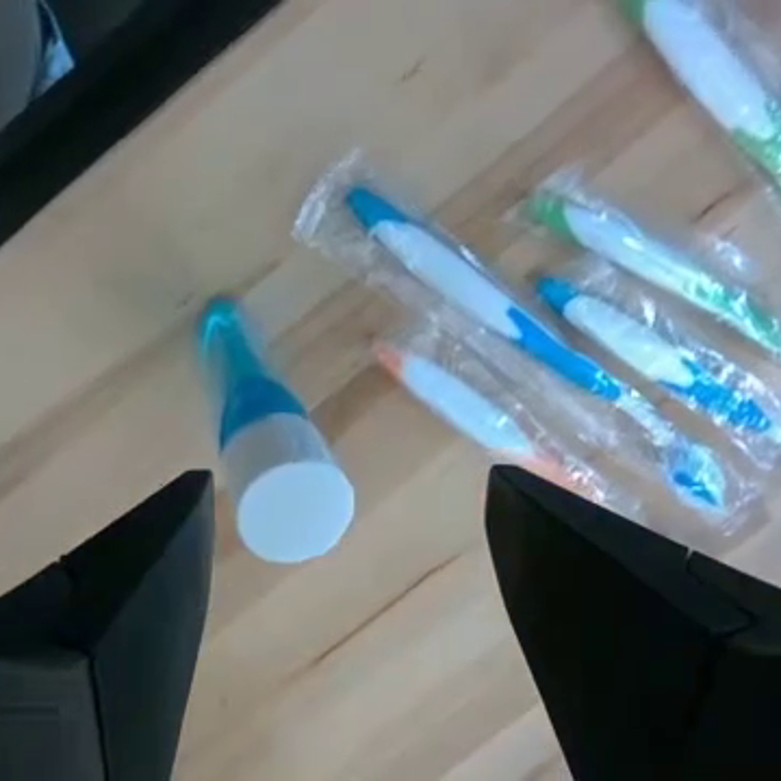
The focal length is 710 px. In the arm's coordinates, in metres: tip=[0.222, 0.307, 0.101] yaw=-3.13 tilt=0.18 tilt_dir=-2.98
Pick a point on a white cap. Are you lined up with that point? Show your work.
White cap: pixel (267, 469)
Going straight down, the gripper lands at: (337, 451)
Offset right in the image ≈ -0.013 m
Offset up in the image ≈ -0.001 m
Image right, in the arm's axes = (cos(yaw), sin(yaw)) = (cos(-3.13), sin(-3.13)) = (-1.000, -0.012)
Image up, in the arm's axes = (-sin(yaw), cos(yaw)) = (0.012, -1.000)
Move = offset right × image right + offset up × image up = -0.013 × (-1.000, -0.012) + (-0.001) × (0.012, -1.000) = (0.013, 0.001) m
Target = tip + move = (0.222, 0.307) + (0.013, 0.001) = (0.235, 0.308) m
Distance to move = √(0.013² + 0.001²) = 0.013 m
Lined up (within 0.02 m)? 0.013 < 0.02, so yes
